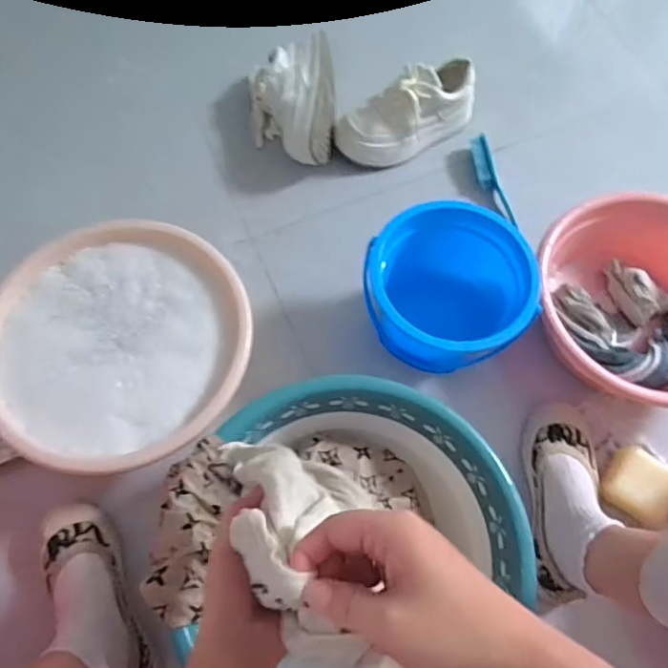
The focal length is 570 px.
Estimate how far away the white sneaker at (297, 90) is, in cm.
91.1
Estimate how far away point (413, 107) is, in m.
0.855
